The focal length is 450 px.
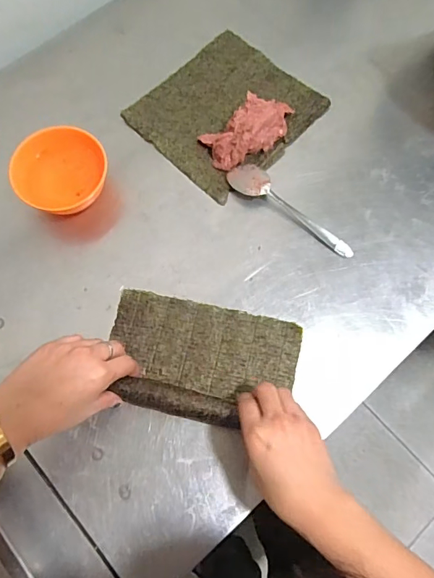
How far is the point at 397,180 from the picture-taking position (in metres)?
0.538

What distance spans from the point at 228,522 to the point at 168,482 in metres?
0.068

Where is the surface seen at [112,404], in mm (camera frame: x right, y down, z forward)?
(-103, 113, 439)

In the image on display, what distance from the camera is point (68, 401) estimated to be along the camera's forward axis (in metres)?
0.371

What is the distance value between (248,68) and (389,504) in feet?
3.600

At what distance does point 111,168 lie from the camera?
0.541m

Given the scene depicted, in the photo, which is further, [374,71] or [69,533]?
[374,71]

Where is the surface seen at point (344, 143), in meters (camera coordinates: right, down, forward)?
(0.158, -0.181, 0.557)

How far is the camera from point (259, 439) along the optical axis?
37.1 centimetres

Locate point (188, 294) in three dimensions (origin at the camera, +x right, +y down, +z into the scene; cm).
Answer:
(-3.2, 0.6, 49.6)

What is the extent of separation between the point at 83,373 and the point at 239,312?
18.3 centimetres

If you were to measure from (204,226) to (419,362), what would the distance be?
973 millimetres

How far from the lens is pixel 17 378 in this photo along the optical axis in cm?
36.6

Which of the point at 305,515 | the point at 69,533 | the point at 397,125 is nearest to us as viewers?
the point at 305,515

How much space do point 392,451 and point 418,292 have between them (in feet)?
2.797

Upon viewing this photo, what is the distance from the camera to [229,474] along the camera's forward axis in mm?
439

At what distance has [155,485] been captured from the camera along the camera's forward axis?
1.429 feet

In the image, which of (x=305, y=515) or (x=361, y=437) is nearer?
(x=305, y=515)

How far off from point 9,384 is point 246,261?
0.272 m

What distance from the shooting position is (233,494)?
0.435 m

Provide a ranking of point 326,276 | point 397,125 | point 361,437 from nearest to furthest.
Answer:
point 326,276 < point 397,125 < point 361,437

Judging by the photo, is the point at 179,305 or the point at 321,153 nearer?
the point at 179,305

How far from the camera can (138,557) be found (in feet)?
1.362
